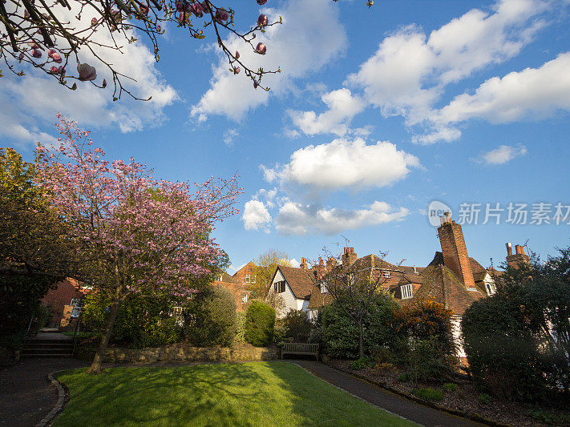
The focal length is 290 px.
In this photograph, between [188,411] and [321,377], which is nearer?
[188,411]

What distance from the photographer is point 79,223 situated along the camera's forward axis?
12481 mm

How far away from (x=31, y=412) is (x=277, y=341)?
15.8 meters

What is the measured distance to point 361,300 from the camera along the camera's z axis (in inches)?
695

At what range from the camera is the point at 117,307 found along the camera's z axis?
12.3 m

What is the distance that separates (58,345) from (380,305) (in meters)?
19.3

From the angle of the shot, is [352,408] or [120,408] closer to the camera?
[120,408]

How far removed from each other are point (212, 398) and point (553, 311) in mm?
11840

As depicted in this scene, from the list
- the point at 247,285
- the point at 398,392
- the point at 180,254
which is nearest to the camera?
the point at 398,392

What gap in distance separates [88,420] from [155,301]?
36.0ft

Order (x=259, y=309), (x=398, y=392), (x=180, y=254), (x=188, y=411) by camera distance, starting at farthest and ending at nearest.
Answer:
(x=259, y=309) > (x=180, y=254) > (x=398, y=392) > (x=188, y=411)

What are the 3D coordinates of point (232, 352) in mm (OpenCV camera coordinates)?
(-3224, 8471, 17748)

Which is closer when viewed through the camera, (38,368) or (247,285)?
(38,368)

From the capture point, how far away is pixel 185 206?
14.7m

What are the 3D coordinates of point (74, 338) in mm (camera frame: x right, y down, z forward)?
(-11847, 7068, 16434)

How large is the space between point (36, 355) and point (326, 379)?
15.2 m

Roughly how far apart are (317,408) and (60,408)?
692 centimetres

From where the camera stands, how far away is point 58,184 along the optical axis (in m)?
12.1

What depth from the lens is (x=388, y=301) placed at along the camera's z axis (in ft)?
61.9

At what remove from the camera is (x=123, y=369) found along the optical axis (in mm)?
12161

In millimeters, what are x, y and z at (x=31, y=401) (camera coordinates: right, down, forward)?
(-7192, 5356, 8272)

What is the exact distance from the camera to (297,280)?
39.0 m

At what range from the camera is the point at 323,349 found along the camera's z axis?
1966 centimetres
